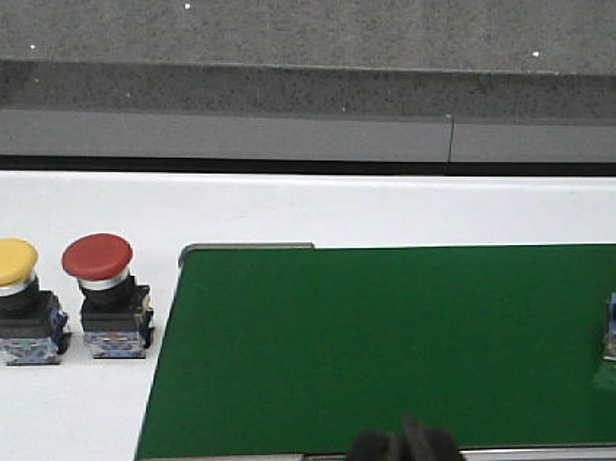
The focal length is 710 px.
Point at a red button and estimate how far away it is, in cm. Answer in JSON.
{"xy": [98, 257], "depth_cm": 41.4}
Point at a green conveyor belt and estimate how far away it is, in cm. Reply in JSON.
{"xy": [299, 349], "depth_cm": 37.3}
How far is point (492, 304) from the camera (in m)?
0.40
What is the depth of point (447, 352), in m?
0.37
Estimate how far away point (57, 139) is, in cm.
59.2
